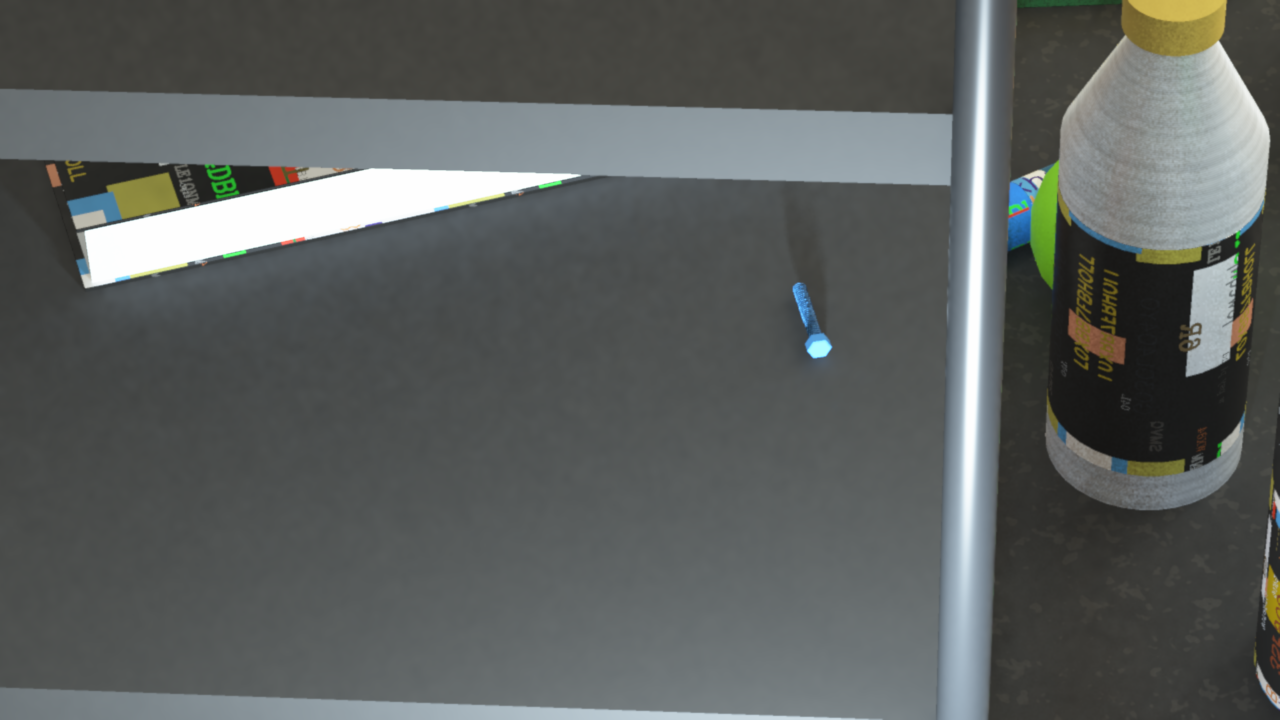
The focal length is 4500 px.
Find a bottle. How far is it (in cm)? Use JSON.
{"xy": [1156, 264], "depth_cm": 134.1}
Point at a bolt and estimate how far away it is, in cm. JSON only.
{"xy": [810, 321], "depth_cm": 98.3}
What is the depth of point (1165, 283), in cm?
134.6
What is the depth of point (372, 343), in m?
0.99
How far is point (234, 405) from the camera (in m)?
0.97
